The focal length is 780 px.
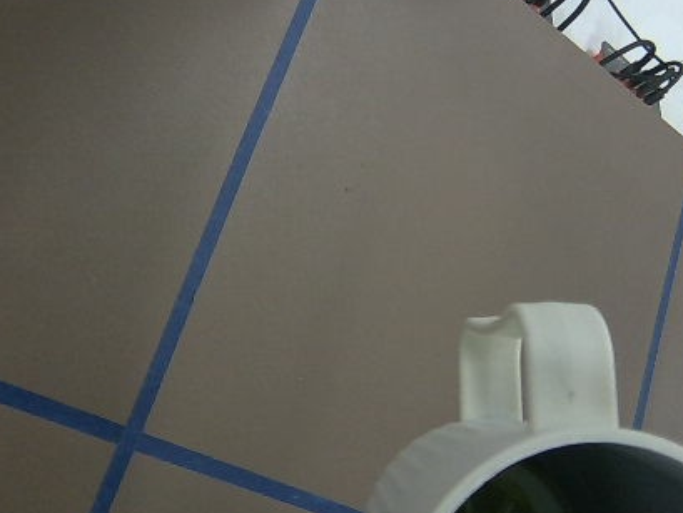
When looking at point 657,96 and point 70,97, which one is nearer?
point 70,97

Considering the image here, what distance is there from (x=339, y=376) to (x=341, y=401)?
0.015 metres

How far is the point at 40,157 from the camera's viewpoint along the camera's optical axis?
39.5 centimetres

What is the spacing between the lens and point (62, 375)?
0.395 metres

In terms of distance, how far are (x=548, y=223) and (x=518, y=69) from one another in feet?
0.393

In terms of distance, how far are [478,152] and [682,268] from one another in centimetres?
25.0

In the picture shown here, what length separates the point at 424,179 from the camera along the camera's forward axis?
0.533m

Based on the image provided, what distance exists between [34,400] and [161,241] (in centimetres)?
10.4

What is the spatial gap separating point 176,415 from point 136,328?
2.07 inches

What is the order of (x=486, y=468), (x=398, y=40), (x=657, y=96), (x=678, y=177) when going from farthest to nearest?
(x=657, y=96), (x=678, y=177), (x=398, y=40), (x=486, y=468)

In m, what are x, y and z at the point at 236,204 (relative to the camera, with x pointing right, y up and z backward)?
(-0.062, 0.030, -0.453)

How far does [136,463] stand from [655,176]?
1.620 ft

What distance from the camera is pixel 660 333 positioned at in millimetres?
661

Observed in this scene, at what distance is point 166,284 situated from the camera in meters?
0.427

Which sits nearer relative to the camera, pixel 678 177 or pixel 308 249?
pixel 308 249

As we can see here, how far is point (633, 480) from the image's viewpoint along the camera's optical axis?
190mm

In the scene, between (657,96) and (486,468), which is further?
(657,96)

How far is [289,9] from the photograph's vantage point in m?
0.481

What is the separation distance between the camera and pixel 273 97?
47.1 centimetres

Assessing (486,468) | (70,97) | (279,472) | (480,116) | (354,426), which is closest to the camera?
(486,468)

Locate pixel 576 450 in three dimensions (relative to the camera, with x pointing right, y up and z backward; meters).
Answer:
(0.056, -0.046, -0.188)

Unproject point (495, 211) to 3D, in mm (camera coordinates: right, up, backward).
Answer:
(112, 33, -566)

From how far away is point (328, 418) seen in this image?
18.84 inches
